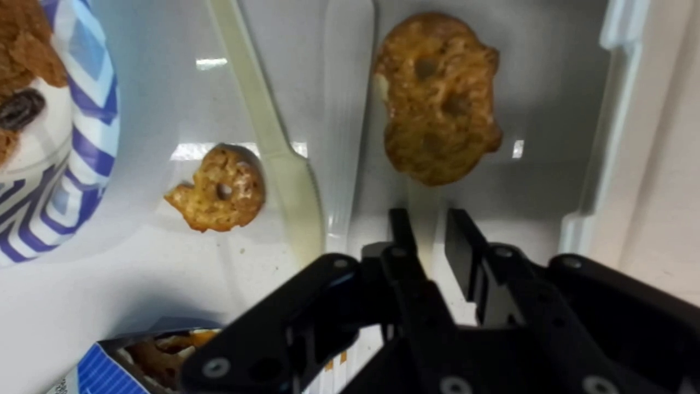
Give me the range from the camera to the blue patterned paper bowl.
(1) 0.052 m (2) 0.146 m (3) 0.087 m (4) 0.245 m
2
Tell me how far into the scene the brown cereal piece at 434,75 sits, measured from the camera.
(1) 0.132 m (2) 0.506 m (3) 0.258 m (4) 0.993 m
1
